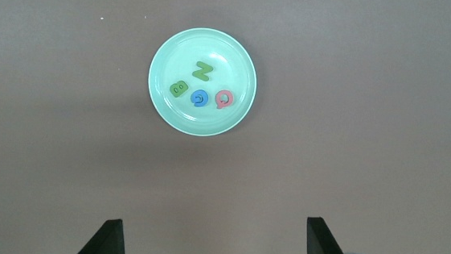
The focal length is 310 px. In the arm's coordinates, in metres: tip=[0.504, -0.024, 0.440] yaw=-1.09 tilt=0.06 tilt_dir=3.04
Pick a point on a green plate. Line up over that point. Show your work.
Green plate: at (202, 81)
Going straight down, the gripper lands at: (235, 103)
Offset right in the image: about -0.061 m
Offset up in the image: about 0.043 m
Image right, in the arm's axes = (cos(yaw), sin(yaw)) = (cos(-1.09), sin(-1.09)) = (0.462, -0.887)
Image up, in the arm's axes = (-sin(yaw), cos(yaw)) = (0.887, 0.462)
Move = offset right * image right + offset up * image up = -0.061 * (0.462, -0.887) + 0.043 * (0.887, 0.462) = (0.010, 0.074) m
New position = tip + move = (0.504, -0.024) + (0.010, 0.074) = (0.514, 0.050) m
Distance to move = sqrt(0.010^2 + 0.074^2) = 0.075 m
Lined up before moving (within 0.02 m)? 0.075 >= 0.02, so no
